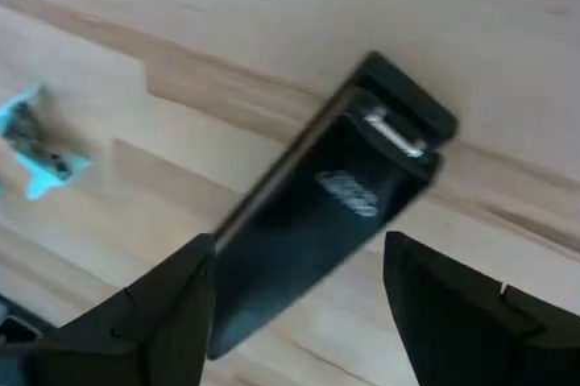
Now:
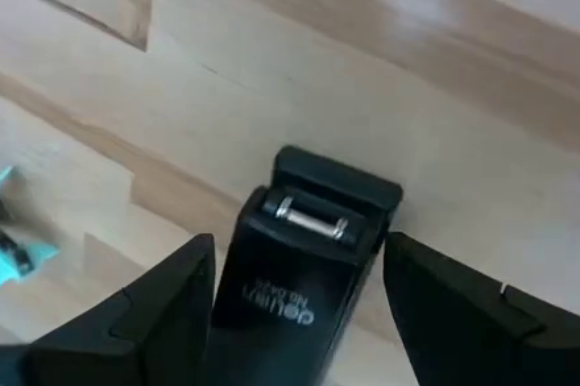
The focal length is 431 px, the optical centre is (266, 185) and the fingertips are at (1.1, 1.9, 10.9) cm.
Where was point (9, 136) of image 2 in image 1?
[33, 53]
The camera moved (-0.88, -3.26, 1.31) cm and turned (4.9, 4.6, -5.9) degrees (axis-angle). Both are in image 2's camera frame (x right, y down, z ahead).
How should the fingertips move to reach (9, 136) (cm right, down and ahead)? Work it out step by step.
In image 1: (33, 53)
Lens distortion: small
Corrected for the turn = (33, 53) rotated by (-4.9, -4.6, 5.9) degrees = (6, 62)
Parallax in y = 62 - 136 = -74 px
Pixels from centre = 62 - 185 = -123 px
Depth = (focal length · move down - pixels from centre · move ahead) / parallax = (431 · (-3.26) - (-123) · 1.31) / (-74) = (-1405.06 - (-161.13)) / (-74) = -1243.93 / (-74) = 16.8 cm
Right of the camera = (x - centre x) · depth / focal length = (9 - 266) · 16.8 / 431 = -10.0 cm
Down from the camera = (y - centre y) · depth / focal length = (136 - 185) · 16.8 / 431 = -1.9 cm
Offset = (right, down, depth) - fingertips = (-10.0, -1.9, 16.8) - (1.1, 1.9, 10.9) = (-11.1, -3.8, 5.9) cm
Between the fingers? no
